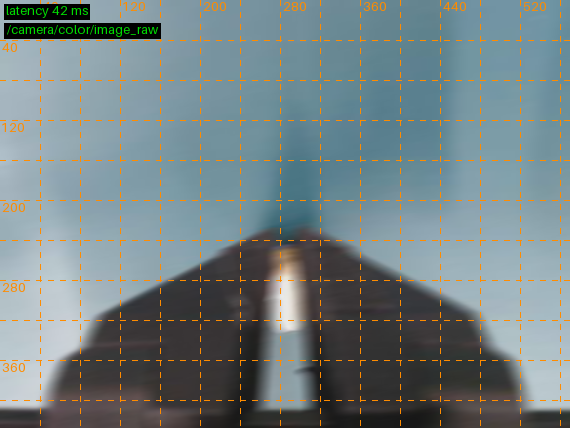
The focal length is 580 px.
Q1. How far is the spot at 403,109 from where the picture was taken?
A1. Approximately 17.2 cm.

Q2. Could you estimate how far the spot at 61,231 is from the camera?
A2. The depth is 18.1 cm.

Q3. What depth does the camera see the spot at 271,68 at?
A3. About 16.8 cm from the camera.

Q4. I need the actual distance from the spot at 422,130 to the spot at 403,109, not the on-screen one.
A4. roughly 0.9 cm

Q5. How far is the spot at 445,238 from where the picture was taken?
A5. Around 18.4 cm.

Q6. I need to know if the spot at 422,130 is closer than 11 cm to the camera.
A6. No.

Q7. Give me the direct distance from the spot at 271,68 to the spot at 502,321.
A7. Close to 11.2 cm.

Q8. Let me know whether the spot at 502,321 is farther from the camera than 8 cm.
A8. Yes.

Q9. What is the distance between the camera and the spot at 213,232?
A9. Maybe 18.3 cm.

